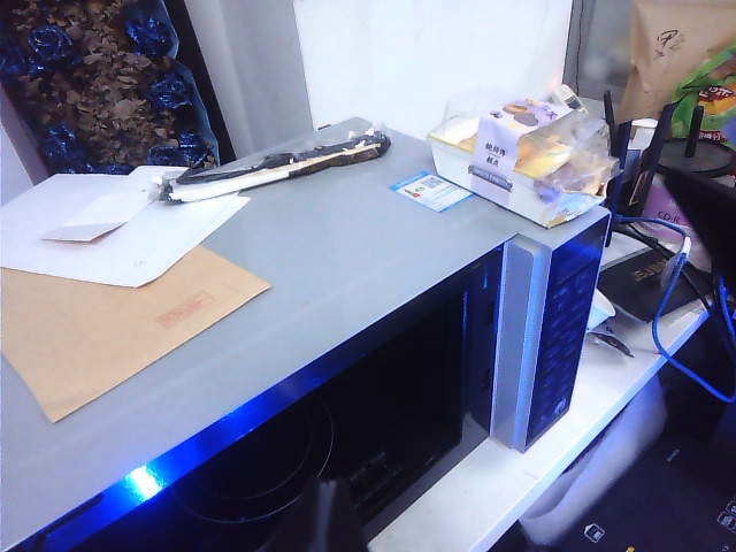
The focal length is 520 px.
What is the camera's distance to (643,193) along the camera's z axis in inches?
31.10

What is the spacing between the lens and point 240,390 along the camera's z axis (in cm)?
27.9

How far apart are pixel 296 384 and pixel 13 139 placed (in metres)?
0.462

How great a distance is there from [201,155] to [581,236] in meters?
0.468

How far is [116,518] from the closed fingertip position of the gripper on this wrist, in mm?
206

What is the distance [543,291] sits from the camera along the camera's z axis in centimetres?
39.3

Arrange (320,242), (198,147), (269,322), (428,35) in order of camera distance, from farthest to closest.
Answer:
(428,35) → (198,147) → (320,242) → (269,322)

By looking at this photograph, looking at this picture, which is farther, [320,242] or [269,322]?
[320,242]

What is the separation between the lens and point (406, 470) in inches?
19.19

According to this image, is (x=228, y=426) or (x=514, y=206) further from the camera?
(x=514, y=206)

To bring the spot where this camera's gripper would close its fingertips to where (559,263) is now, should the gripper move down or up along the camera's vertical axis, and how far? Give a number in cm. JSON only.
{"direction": "up", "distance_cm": 4.8}

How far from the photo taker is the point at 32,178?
0.564m

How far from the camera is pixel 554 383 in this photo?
48.8 cm

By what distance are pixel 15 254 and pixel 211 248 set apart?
0.152 m

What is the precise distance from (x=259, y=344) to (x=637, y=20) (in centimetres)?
104.5

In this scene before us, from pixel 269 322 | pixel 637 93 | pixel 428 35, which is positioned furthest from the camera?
pixel 637 93

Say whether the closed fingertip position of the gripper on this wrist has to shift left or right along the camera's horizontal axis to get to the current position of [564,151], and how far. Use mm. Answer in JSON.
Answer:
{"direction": "right", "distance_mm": 145}

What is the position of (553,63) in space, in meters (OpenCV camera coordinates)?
(0.350, -0.426, 1.045)

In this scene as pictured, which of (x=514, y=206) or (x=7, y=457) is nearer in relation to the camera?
(x=7, y=457)

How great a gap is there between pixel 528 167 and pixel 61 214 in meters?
0.387

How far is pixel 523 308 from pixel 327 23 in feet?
1.486

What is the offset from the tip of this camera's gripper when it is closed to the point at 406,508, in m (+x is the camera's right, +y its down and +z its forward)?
(0.036, 0.179, 0.397)

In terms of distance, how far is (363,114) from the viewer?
75.0 cm

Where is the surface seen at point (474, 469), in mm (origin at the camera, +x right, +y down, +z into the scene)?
(96, 192, 522)

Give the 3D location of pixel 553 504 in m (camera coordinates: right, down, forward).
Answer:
(0.242, 0.313, 0.723)

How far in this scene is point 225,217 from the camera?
1.412ft

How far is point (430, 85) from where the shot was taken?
822 millimetres
